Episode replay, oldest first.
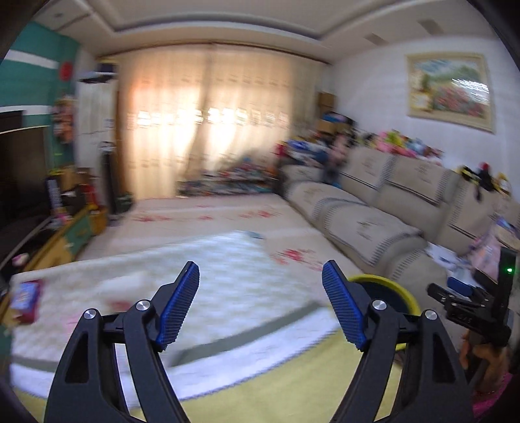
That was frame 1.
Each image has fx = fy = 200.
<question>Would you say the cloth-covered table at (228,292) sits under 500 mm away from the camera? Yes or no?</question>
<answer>yes</answer>
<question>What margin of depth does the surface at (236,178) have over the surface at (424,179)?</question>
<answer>Just about 1401 mm.</answer>
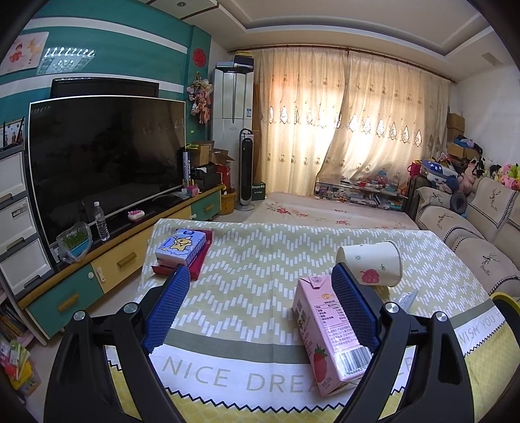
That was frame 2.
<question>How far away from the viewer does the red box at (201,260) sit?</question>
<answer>Roughly 290 mm from the viewpoint.</answer>
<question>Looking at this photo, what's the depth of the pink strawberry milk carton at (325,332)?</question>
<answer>It's about 135 mm away.</answer>
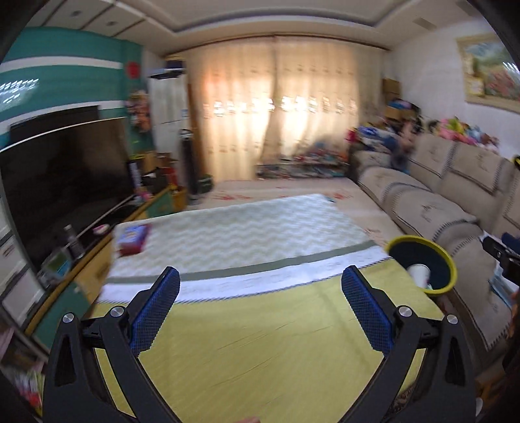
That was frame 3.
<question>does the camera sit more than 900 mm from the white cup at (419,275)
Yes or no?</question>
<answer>no</answer>
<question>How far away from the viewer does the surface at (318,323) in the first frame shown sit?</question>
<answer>Maybe 273 mm.</answer>
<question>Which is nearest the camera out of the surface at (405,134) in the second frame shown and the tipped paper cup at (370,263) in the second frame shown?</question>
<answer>The closer one is the tipped paper cup at (370,263) in the second frame shown.</answer>
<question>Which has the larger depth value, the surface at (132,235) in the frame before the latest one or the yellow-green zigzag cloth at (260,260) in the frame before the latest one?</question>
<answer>The surface at (132,235) in the frame before the latest one, I'd say.</answer>
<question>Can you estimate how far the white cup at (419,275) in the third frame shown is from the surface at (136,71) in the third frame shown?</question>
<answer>Approximately 3146 mm.</answer>
